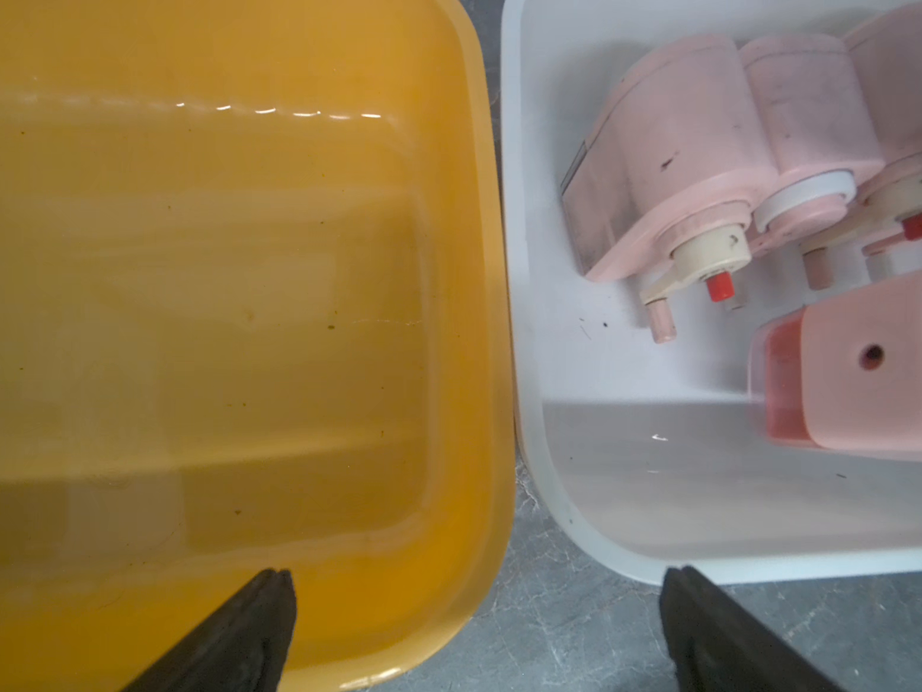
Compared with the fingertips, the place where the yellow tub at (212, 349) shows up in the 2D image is higher.
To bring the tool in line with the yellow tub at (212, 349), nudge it left.
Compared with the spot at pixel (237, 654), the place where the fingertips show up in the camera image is higher.
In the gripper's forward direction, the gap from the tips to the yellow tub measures 11 cm.
